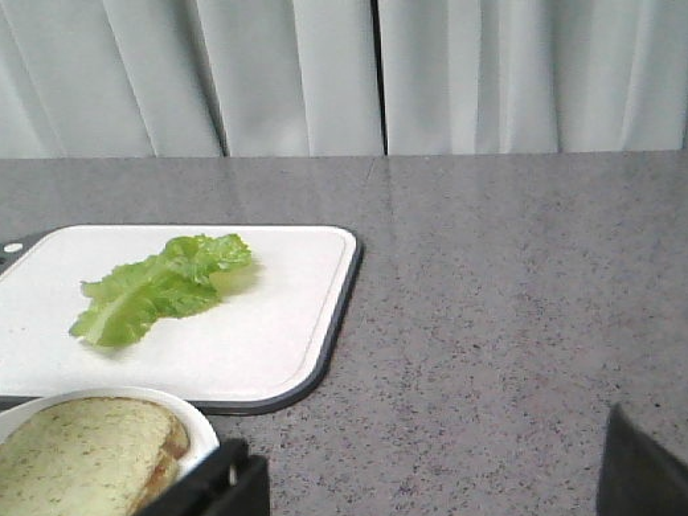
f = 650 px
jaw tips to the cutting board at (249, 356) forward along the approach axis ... 13 inches
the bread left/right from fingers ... left by 7 inches
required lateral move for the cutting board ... left
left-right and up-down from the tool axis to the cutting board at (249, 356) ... left by 5 inches / down by 5 inches
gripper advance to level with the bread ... 8 inches
